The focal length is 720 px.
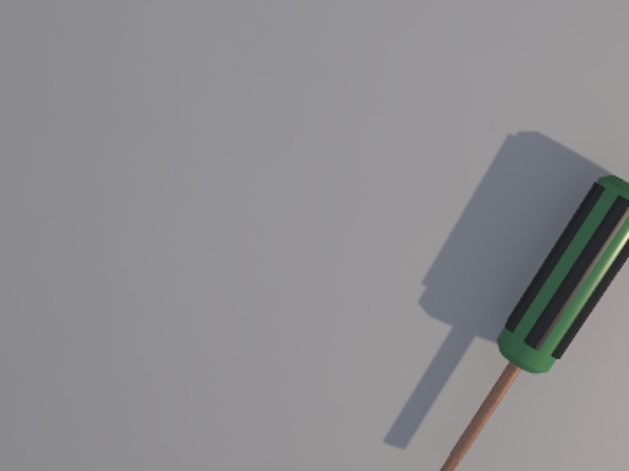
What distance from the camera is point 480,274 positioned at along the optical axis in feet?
0.905

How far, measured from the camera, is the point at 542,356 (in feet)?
0.855

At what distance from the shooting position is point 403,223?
0.270 metres

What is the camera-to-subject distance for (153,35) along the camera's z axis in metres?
0.251

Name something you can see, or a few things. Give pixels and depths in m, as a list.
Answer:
- screwdriver [565, 289]: 0.254 m

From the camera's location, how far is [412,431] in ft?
0.967

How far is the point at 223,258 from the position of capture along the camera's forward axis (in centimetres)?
27.3

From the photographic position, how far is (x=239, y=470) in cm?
29.9
